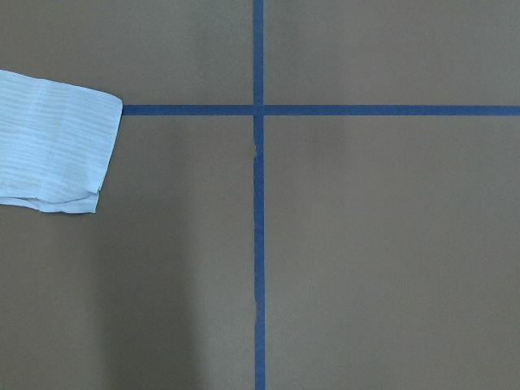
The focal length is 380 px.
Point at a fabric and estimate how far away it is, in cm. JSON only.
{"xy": [58, 127], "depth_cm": 34.9}
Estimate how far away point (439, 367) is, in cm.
36.8
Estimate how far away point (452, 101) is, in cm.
36.9
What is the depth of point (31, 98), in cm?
34.8
